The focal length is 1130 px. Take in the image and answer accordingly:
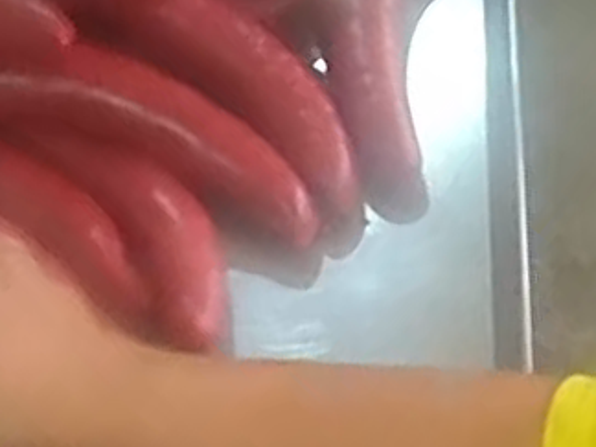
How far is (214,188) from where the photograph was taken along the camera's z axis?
0.58 m

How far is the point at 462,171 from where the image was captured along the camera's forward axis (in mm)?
591

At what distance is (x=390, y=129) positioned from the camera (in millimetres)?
590

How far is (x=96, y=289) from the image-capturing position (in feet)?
1.80

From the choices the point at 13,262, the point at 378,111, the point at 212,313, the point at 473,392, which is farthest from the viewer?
the point at 378,111

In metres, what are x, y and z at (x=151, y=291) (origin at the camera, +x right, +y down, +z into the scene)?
(-0.071, 0.033, 0.544)

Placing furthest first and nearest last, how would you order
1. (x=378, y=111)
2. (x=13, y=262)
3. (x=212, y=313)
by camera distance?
(x=378, y=111)
(x=212, y=313)
(x=13, y=262)

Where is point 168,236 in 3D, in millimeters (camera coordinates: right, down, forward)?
(-64, 7, 557)

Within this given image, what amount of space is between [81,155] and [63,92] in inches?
1.30

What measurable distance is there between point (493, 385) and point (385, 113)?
0.25 m

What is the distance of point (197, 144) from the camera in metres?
0.58

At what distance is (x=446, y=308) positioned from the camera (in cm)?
53.8

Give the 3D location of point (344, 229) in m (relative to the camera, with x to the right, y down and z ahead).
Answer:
(0.024, 0.003, 0.584)

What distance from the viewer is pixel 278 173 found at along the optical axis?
22.61 inches

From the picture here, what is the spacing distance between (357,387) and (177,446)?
0.07m

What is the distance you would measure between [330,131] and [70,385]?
0.23m

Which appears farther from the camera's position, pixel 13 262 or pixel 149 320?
pixel 149 320

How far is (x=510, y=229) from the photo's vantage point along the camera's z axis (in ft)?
1.80

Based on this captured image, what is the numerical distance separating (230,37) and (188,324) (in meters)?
0.16

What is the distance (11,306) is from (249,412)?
0.345ft

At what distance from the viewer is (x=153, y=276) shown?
54.8 cm

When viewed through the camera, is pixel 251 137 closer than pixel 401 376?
No

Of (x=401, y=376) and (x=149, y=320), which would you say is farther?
(x=149, y=320)
